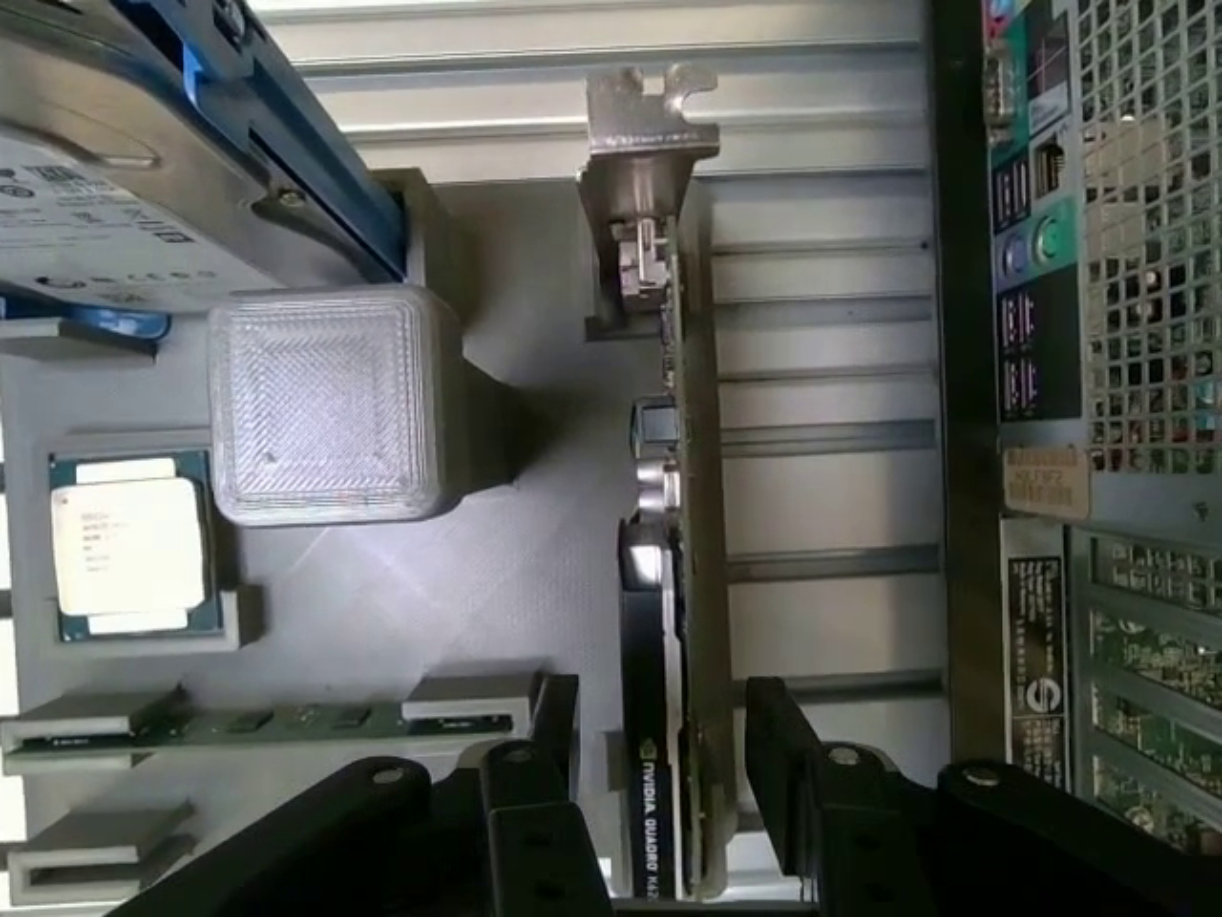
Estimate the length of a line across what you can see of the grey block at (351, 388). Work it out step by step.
Actual size ≈ 2.8 cm
Edges: (346, 289), (359, 522)
Apparent size = √((359 - 346)² + (522 - 289)²) = 233 px
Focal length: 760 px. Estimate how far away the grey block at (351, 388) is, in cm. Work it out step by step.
Distance = focal length · actual size / apparent size = 760 · 2.8 / 233 = 9.1 cm
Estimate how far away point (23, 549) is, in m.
0.23
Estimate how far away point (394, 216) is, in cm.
18.6
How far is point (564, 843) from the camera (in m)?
0.09
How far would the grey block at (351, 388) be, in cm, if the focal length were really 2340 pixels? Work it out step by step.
Distance = focal length · actual size / apparent size = 2340 · 2.8 / 233 = 28.1 cm
